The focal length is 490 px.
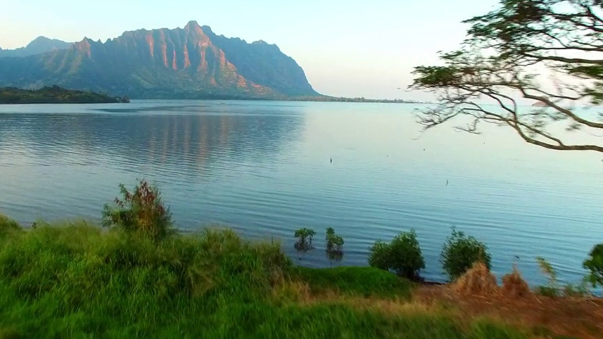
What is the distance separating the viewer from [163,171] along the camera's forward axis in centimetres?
3642

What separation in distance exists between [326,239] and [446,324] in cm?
1443

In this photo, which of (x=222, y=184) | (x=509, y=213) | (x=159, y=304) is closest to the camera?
(x=159, y=304)

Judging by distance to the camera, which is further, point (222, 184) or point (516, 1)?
point (222, 184)

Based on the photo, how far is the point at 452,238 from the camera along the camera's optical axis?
69.3 feet

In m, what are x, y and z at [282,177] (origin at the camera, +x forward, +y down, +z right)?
(36.14, 0.60, -1.46)

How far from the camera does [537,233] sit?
23.7 meters

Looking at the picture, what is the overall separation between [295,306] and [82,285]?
3.61 m

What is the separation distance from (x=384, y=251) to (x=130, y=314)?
1162cm

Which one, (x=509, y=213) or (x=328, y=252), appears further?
(x=509, y=213)

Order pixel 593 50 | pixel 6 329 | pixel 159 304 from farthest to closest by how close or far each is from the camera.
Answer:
1. pixel 593 50
2. pixel 159 304
3. pixel 6 329

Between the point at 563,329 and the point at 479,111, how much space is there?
220 inches

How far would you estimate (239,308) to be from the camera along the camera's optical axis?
770 cm

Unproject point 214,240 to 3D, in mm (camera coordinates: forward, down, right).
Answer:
(10199, 1492, -1853)

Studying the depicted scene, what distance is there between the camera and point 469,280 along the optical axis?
35.4ft

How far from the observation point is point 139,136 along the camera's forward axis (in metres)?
61.5

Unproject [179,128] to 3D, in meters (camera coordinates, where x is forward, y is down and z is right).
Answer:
(73.86, -6.33, -18.91)

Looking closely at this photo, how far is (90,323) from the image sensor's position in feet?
23.0

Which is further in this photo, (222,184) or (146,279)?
(222,184)

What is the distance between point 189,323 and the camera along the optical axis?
7.22 meters

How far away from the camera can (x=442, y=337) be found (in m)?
6.53

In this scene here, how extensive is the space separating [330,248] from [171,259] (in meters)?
11.9

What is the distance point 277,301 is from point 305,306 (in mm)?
668
